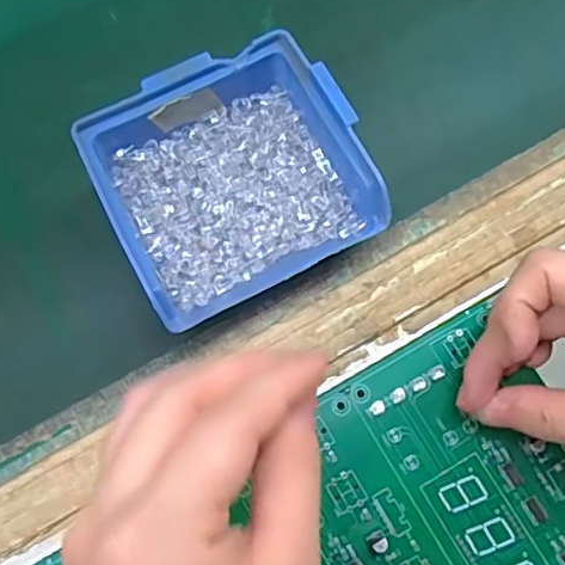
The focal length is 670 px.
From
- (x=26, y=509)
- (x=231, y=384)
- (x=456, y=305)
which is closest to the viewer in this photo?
(x=231, y=384)

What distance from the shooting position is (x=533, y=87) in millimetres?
328

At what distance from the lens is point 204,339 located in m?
0.290

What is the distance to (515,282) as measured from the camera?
0.811ft

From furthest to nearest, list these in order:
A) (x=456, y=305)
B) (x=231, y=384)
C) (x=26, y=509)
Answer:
(x=456, y=305)
(x=26, y=509)
(x=231, y=384)

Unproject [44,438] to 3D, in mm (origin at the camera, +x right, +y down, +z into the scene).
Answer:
(-99, 65, 278)

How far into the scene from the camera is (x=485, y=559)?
275mm

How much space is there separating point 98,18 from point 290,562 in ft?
0.922

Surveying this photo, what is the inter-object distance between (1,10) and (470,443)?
0.309 metres

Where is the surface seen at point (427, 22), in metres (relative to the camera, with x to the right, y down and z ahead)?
(0.074, -0.134, 0.343)

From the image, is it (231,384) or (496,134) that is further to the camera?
(496,134)

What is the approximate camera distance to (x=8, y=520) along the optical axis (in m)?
0.271

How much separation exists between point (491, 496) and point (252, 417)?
14.9 cm

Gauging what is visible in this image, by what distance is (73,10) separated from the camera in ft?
1.118

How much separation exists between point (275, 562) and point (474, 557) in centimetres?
13.3

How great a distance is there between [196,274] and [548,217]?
0.531 ft

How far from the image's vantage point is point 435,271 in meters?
0.300

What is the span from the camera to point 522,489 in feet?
0.928

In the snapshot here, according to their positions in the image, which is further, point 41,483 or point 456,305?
point 456,305

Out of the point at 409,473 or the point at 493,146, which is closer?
the point at 409,473

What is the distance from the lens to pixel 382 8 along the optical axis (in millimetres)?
345

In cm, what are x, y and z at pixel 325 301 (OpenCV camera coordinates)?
(1.9, 0.8, 29.6)

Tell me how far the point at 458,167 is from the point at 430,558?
172 mm
